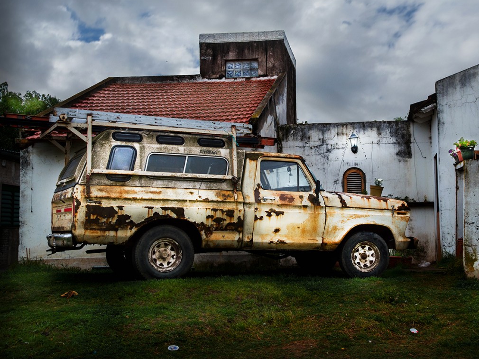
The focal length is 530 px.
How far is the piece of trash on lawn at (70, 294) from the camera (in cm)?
652.7
